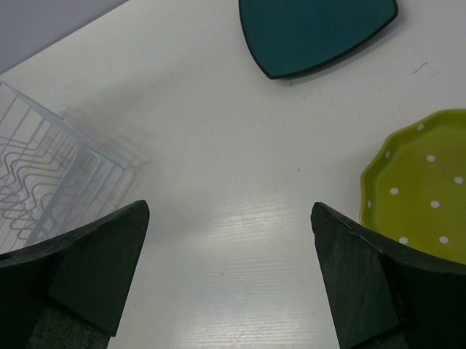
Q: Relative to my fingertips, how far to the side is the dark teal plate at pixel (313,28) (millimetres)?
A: Right: 102 millimetres
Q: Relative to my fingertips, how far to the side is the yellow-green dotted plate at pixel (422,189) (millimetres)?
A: Right: 193 millimetres
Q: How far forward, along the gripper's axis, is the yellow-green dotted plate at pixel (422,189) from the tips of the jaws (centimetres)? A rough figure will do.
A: 9 centimetres
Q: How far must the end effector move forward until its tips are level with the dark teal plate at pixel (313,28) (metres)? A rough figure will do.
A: 0.31 metres
